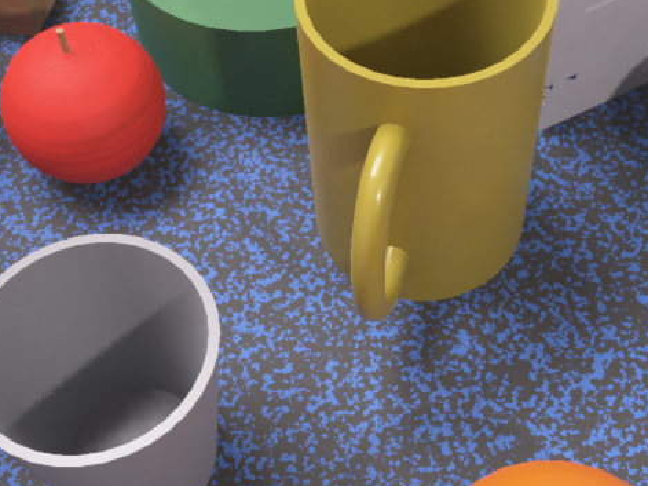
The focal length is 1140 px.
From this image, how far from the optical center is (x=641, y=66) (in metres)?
0.44

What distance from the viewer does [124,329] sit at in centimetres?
35.8

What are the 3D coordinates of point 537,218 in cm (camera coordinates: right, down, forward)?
(7.8, -0.9, 41.6)

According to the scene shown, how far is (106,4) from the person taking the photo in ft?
1.61

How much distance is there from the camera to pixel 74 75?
394 mm

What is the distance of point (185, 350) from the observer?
1.157 feet

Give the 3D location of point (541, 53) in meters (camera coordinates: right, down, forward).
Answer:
(0.061, -0.054, 0.320)

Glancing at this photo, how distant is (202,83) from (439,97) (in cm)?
15.5

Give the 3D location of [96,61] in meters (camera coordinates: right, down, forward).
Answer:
(-0.079, -0.063, 0.398)

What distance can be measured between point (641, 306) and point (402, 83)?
139 mm

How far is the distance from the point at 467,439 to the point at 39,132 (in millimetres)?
180

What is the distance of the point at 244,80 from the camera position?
1.419 feet

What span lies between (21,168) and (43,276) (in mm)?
122

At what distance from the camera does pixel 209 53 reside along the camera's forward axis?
1.392ft

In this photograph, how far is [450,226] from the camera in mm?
362

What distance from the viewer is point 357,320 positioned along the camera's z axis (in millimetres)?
396
